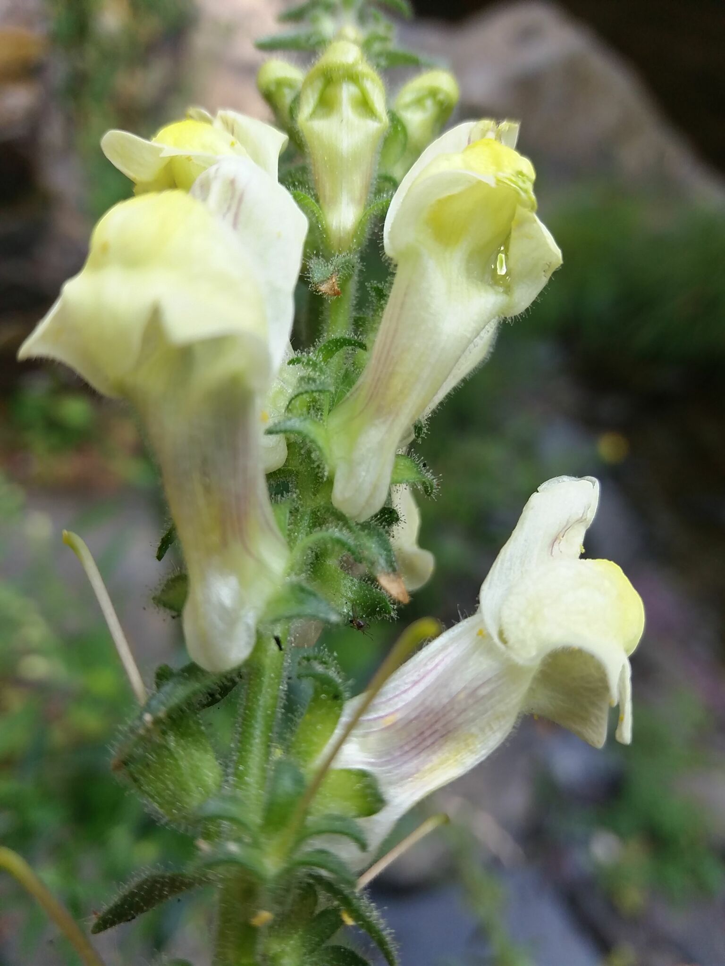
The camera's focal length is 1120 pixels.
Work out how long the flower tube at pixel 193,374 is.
About 1.2 inches, I think.
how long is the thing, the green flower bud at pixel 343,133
Roughly 0.6 inches.
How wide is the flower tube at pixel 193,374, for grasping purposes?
It measures about 0.6 inches.
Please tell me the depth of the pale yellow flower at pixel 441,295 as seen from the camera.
The depth is 3.1 inches.
